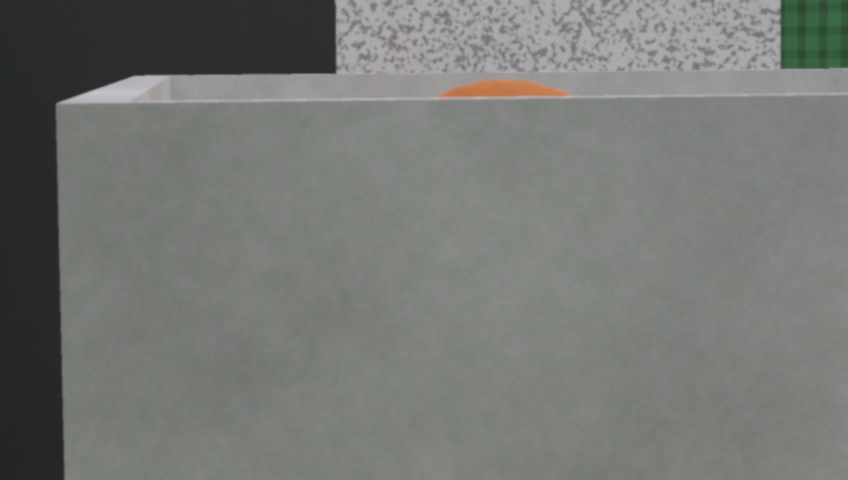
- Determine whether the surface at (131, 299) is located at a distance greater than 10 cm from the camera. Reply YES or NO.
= YES
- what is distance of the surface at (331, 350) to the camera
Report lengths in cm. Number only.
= 30.8
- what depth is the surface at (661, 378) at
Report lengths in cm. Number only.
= 31.3
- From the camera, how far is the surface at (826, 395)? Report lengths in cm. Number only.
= 31.5
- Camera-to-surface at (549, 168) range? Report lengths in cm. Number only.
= 30.9
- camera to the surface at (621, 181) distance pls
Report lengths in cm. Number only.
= 31.0
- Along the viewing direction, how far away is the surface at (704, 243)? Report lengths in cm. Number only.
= 31.2
